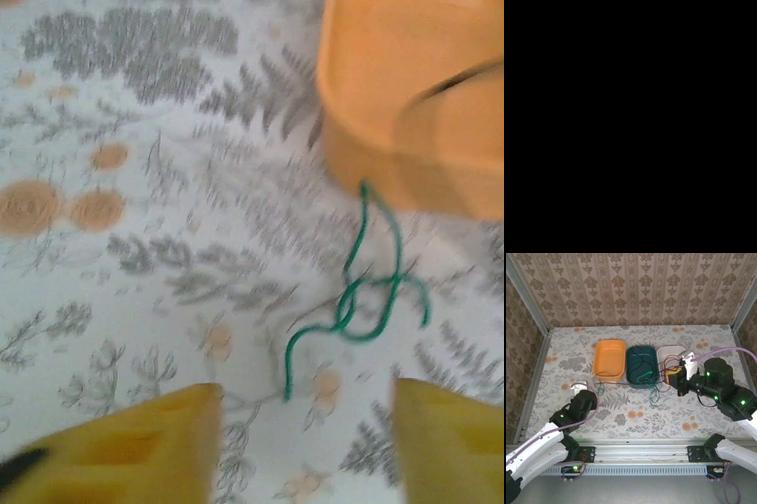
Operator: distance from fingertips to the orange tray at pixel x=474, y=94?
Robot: About 10.9 inches.
